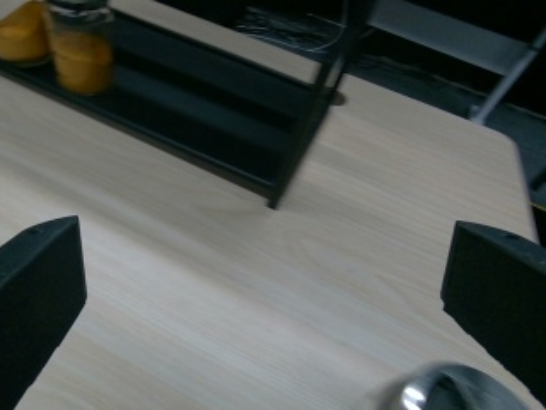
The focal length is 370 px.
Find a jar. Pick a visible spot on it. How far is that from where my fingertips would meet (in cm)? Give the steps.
Where the fingertips would meet: at (257, 226), depth ≈ 11.2 cm
Jar: at (81, 17), depth ≈ 32.3 cm
Forward = object depth - fingertip depth = 32.3 - 11.2 = 21.1 cm
Right of the fingertips ≈ -13.8 cm
Down from the fingertips ≈ -17.0 cm
Straight-line distance = sqrt(forward^2 + right^2 + down^2) = sqrt(21.1^2 + (-13.8)^2 + (-17.0)^2) = 30.4 cm
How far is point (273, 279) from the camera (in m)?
0.281
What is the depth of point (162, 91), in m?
0.400
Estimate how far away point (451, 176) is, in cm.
40.9
